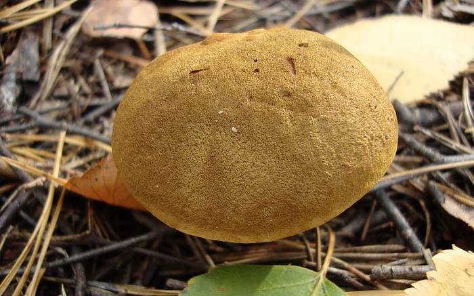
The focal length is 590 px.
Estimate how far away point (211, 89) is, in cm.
14.1
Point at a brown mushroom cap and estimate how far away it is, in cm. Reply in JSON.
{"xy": [254, 134], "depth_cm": 13.6}
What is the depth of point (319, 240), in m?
0.161
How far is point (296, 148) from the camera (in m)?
0.135
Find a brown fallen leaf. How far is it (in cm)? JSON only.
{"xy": [103, 185], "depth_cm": 16.2}
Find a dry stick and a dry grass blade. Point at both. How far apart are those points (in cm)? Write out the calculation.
Dry stick: at (63, 126), depth ≈ 18.4 cm
Dry grass blade: at (58, 61), depth ≈ 20.2 cm
Offset across the image ≈ 2.4 cm
Depth offset = 20.2 - 18.4 = 1.8 cm
Total distance = √(offset across the image² + depth offset²) = √(2.4² + 1.8²) = 3.0 cm
